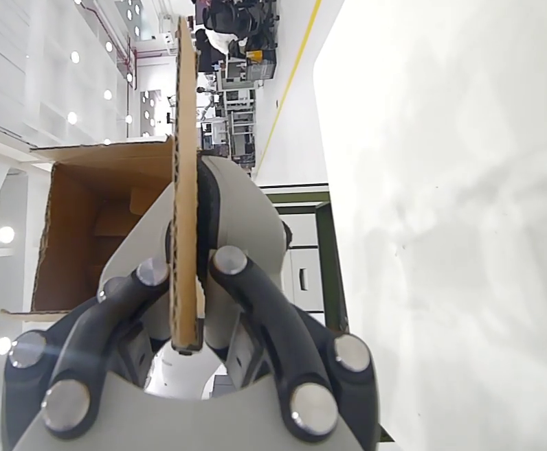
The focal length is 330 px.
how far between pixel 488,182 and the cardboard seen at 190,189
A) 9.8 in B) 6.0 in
A

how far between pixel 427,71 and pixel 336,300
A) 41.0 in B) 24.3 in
A

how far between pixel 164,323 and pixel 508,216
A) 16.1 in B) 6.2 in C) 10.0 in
C

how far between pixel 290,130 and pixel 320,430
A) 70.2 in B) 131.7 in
B

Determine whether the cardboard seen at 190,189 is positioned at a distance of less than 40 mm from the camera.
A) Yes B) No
B

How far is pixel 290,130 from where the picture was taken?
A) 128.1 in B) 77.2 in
A

